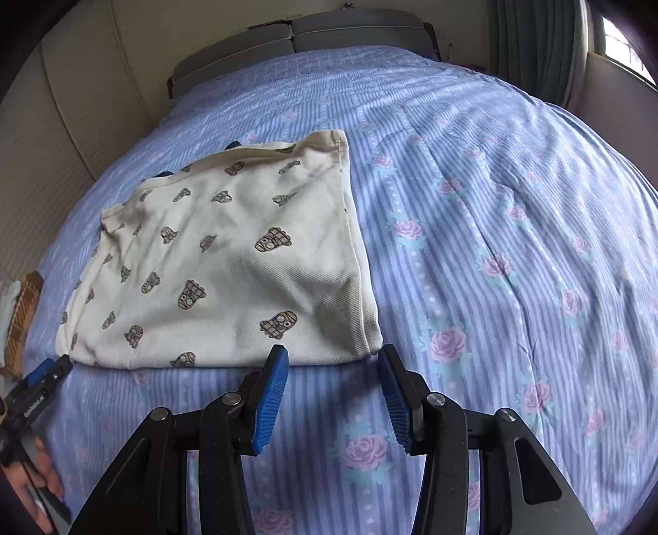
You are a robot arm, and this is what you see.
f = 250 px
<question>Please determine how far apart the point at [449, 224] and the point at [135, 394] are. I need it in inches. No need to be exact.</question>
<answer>10</answer>
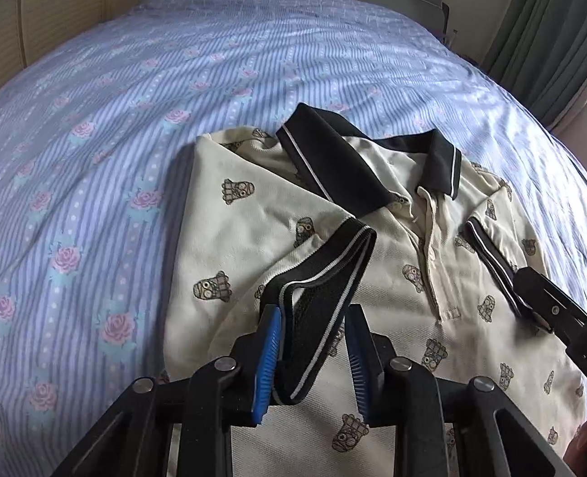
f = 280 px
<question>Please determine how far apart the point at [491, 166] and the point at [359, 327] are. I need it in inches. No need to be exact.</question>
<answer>12</answer>
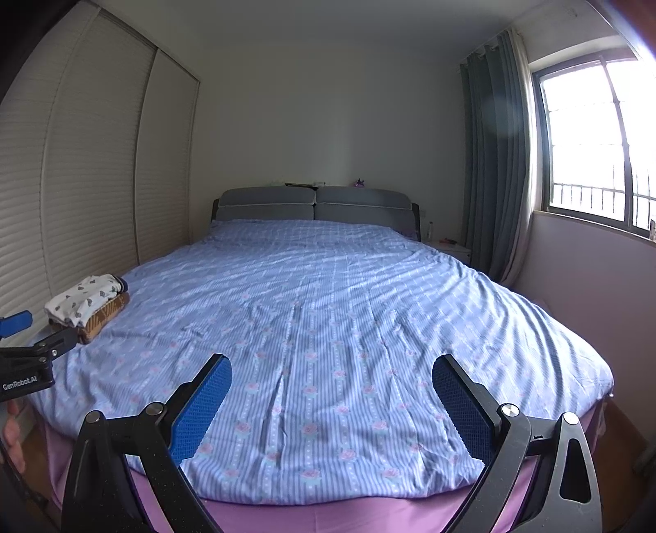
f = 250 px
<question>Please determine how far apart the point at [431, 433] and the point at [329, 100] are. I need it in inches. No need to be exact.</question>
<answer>107</answer>
